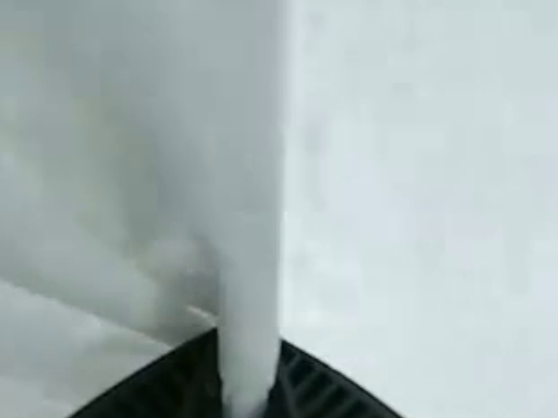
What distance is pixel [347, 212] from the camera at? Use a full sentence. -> Relative to the camera, pixel [347, 212] sits at a depth of 19.2 centimetres.
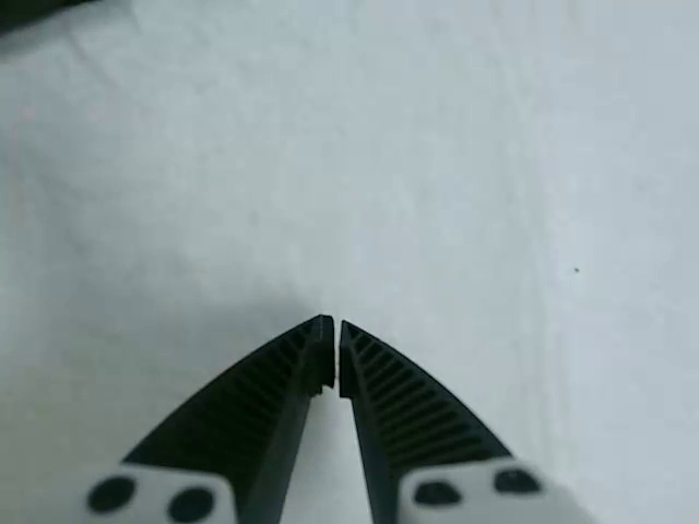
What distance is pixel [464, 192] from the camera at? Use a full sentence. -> Relative to the camera, pixel [464, 192] sits at a depth of 18.0 centimetres.
